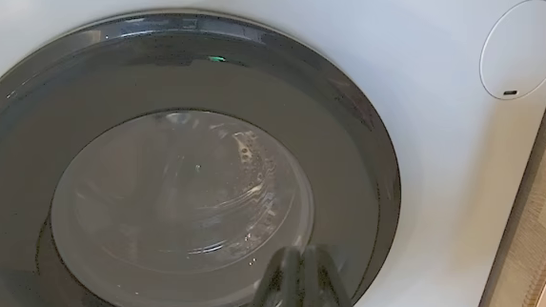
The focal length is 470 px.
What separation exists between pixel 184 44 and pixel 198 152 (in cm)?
14.6

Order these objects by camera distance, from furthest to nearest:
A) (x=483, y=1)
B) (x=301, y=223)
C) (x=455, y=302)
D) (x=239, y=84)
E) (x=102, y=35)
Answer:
(x=455, y=302)
(x=301, y=223)
(x=483, y=1)
(x=239, y=84)
(x=102, y=35)

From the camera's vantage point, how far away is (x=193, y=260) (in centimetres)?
60.3

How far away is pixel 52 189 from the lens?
491 millimetres

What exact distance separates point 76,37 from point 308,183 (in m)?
0.283

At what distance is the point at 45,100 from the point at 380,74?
33.0 centimetres

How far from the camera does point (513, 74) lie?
0.544 metres

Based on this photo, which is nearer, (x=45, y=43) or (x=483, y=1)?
(x=45, y=43)

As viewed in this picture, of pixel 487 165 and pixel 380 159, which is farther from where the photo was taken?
pixel 487 165

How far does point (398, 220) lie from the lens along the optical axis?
0.608 metres

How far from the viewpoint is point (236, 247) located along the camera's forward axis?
60.8 cm

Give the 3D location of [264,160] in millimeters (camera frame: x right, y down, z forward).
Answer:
(-11, 9, 548)

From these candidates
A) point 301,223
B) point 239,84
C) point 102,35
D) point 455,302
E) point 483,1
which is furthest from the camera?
point 455,302

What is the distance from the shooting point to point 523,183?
66.5 cm

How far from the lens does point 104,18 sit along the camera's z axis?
43.4 centimetres

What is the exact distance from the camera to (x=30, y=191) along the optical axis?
482 millimetres

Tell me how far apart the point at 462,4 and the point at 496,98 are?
0.130 meters

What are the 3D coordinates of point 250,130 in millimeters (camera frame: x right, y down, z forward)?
(-26, -25, 521)

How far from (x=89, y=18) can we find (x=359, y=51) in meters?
0.262

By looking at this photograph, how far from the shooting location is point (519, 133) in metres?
0.586

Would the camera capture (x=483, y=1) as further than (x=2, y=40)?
Yes

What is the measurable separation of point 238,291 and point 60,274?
22.2 centimetres

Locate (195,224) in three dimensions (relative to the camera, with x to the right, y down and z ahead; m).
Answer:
(-0.096, 0.088, 0.579)
